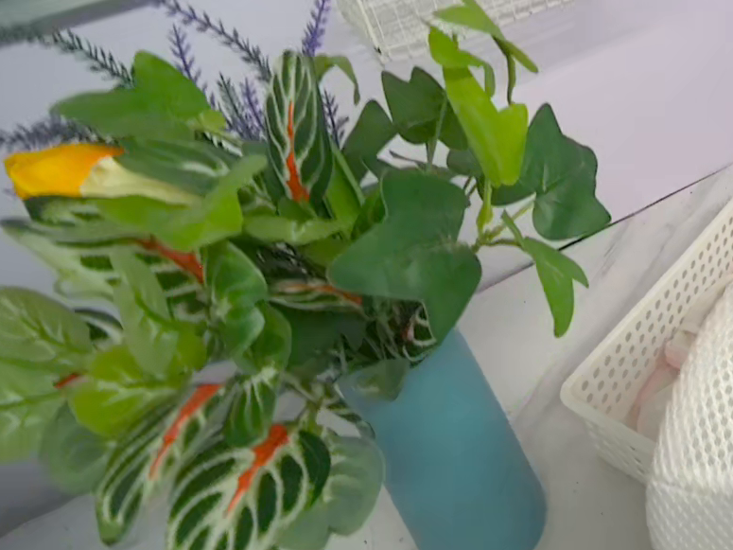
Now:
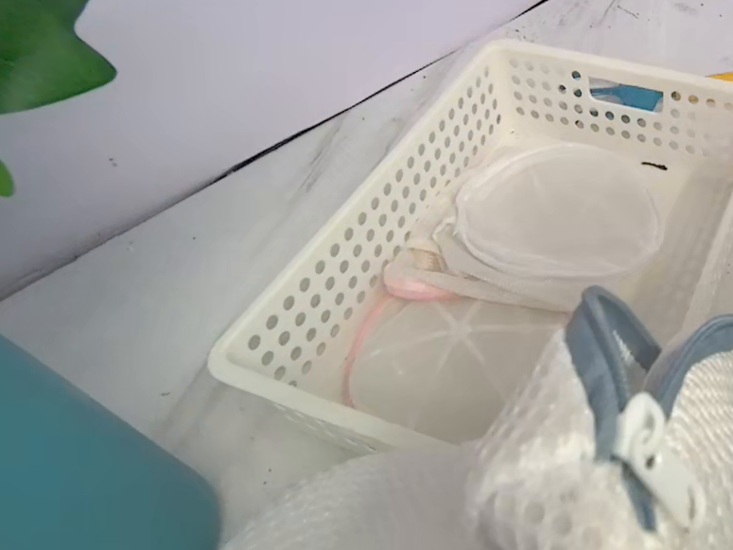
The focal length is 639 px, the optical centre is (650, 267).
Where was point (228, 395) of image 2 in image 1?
[557, 418]
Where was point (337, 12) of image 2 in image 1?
[639, 143]
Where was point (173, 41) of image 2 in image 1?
hidden
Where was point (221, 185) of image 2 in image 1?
hidden
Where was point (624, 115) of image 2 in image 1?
out of view
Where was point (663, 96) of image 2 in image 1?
out of view
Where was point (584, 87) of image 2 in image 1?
out of view
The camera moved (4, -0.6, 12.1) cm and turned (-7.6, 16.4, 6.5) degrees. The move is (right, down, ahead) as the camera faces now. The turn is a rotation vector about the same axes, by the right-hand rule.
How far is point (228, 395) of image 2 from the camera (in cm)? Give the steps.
Match in image 1: (557, 418)
Lens distortion: small, but non-square pixels can throw off triangulation
Depth by eye ≈ 43.7 cm
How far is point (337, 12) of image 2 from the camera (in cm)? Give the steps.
Match in image 1: (639, 143)
Lens distortion: small, but non-square pixels can throw off triangulation
Depth by eye ≈ 58.4 cm
